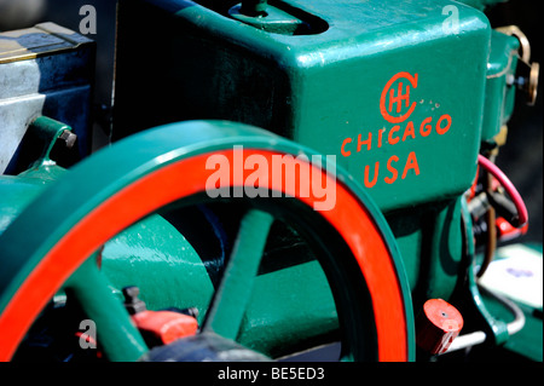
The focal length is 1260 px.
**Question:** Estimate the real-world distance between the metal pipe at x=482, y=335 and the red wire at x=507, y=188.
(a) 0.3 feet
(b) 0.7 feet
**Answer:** (b) 0.7 feet

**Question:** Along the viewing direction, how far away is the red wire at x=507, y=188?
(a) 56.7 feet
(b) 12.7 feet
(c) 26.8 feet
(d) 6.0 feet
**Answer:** (d) 6.0 feet

